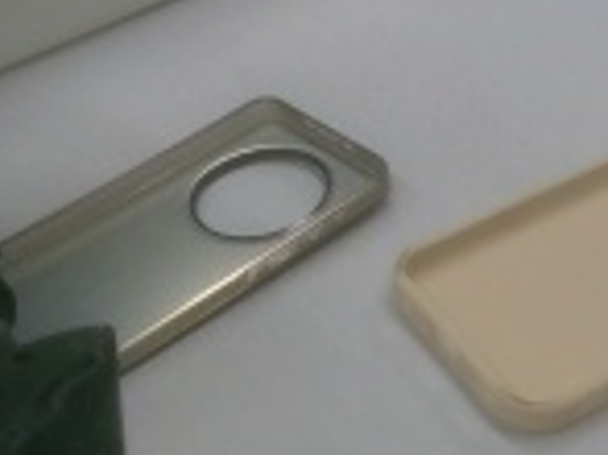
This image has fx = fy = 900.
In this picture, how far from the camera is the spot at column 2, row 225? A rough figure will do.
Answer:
35 cm.
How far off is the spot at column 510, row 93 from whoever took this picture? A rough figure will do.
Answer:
37 cm.
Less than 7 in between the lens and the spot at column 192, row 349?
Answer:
No.
